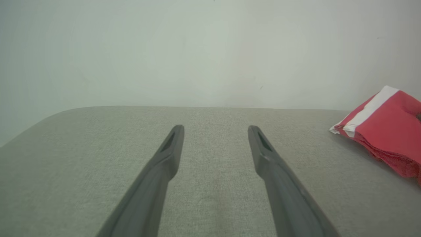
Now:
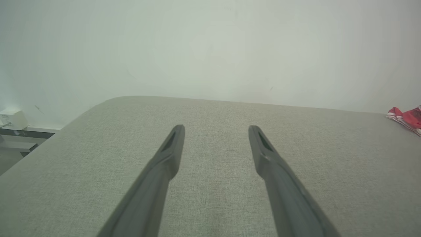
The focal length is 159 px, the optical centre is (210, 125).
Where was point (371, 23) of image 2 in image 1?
[370, 8]
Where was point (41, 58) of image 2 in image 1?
out of view
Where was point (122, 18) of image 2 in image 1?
[70, 9]
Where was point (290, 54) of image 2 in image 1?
[281, 46]
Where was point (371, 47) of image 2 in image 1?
[370, 37]
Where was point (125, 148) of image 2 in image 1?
[42, 204]
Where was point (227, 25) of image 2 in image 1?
[203, 13]
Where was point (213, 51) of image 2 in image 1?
[188, 46]
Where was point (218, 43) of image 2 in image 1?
[194, 36]
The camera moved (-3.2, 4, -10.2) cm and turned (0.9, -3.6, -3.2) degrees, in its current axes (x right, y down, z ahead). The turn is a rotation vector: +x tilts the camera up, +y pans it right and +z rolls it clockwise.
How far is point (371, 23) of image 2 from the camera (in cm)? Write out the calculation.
In image 1: (370, 8)
Lens distortion: too large to triangulate
Depth ≈ 52.9 cm
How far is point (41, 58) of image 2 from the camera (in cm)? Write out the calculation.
In image 1: out of view, so can't triangulate
Depth ≈ 59.3 cm
